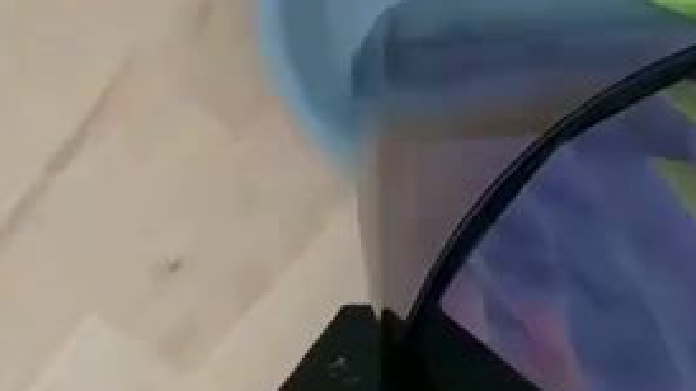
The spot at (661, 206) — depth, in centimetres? 14.4cm
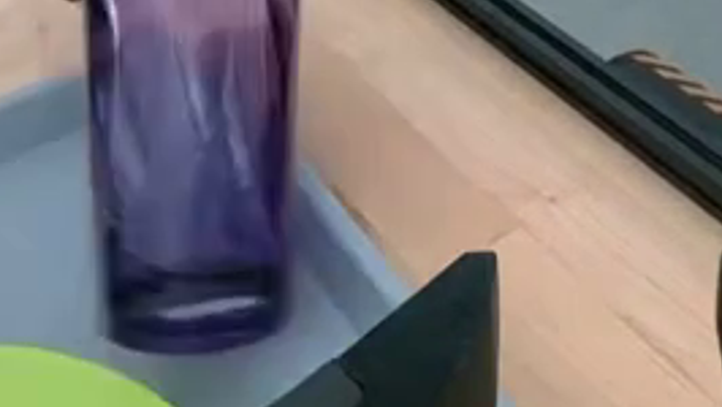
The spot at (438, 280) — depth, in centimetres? 9.6cm
